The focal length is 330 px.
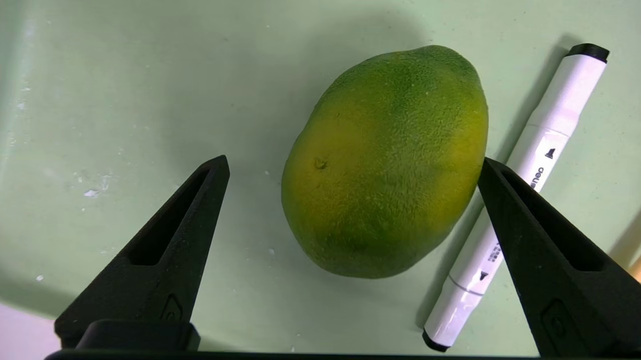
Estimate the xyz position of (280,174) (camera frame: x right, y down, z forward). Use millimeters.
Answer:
(-20, -4, 152)

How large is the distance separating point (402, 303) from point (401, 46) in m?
0.126

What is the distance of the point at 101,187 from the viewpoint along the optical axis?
5.97 inches

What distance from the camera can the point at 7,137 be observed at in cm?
14.5

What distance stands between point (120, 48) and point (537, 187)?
189 mm

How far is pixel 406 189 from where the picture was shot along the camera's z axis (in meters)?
0.090

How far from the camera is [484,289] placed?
0.497 ft

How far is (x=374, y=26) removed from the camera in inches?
5.45

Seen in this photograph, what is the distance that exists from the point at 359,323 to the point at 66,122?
171mm

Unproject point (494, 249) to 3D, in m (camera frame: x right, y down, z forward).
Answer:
(0.077, 0.030, 0.146)

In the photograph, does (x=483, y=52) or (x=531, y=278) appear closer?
(x=531, y=278)

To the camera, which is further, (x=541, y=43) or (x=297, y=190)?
(x=541, y=43)

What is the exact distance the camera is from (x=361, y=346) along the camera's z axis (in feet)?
0.573

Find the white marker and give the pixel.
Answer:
(532,161)

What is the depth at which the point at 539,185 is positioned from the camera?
140mm

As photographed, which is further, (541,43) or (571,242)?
(541,43)

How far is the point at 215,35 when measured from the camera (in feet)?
0.452

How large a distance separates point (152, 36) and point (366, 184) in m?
0.115
